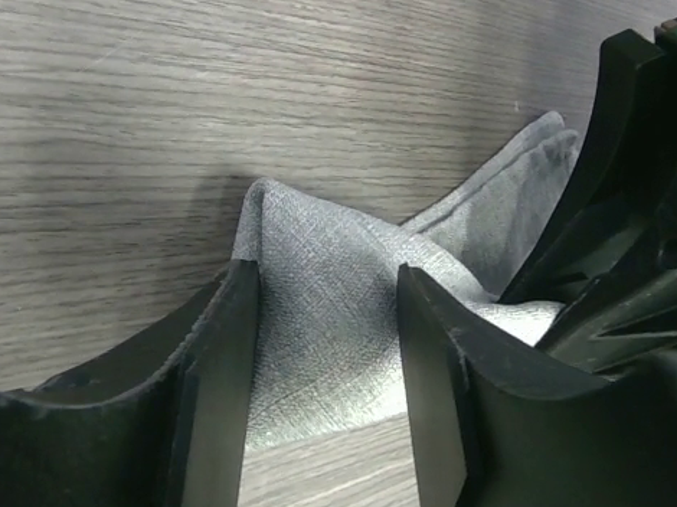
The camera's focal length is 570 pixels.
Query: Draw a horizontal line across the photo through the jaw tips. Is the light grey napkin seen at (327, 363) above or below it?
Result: The light grey napkin seen at (327, 363) appears below the jaw tips in the photo.
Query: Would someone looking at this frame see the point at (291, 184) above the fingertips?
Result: Yes.
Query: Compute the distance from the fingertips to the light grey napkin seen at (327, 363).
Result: 2.3 centimetres from the fingertips.
